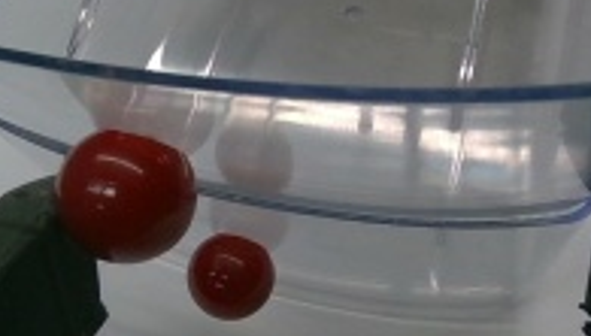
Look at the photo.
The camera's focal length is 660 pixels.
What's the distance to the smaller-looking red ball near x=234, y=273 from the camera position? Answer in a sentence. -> Relative to the camera, the smaller-looking red ball near x=234, y=273 sits at a depth of 12.8 cm.
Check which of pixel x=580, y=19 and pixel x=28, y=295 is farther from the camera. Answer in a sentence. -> Between pixel x=580, y=19 and pixel x=28, y=295, the greater distance from the camera belongs to pixel x=580, y=19.
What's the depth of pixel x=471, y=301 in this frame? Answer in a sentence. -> The camera's distance to pixel x=471, y=301 comes out to 15.8 cm.
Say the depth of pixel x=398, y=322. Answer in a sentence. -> Relative to the camera, pixel x=398, y=322 sits at a depth of 15.8 cm.
